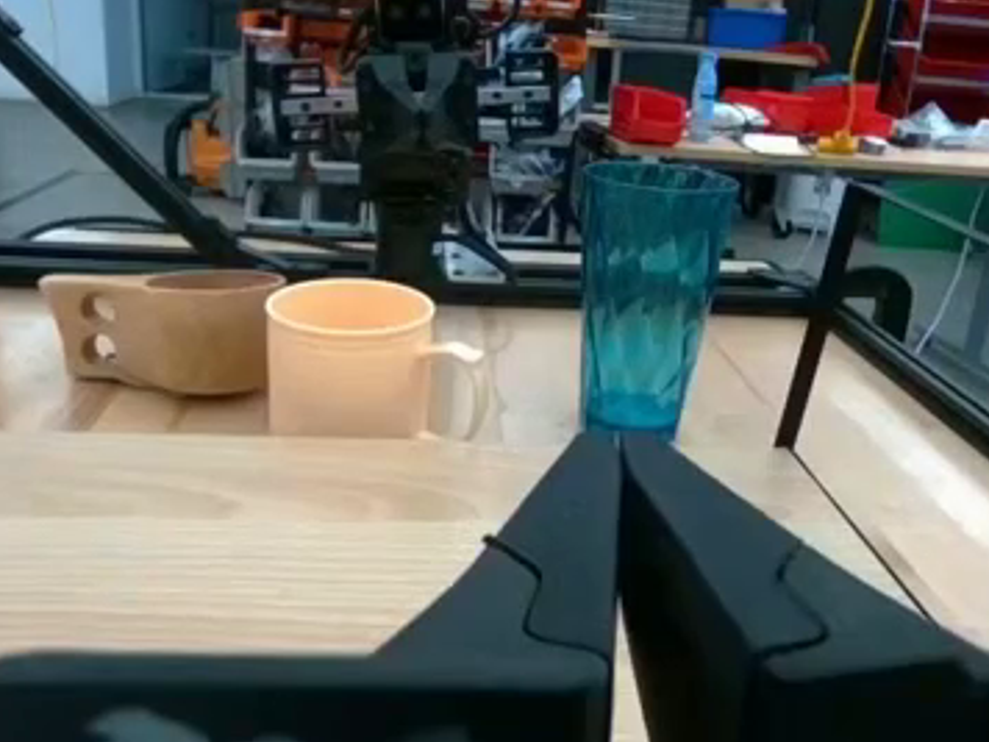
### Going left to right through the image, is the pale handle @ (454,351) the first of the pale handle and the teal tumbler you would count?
Yes.

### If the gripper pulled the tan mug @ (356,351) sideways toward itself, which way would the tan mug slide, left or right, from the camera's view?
Right.

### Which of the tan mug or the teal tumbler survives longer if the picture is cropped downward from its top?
The tan mug.

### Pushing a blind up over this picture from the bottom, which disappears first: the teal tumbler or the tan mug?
The tan mug.

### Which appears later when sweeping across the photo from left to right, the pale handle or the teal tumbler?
The teal tumbler.

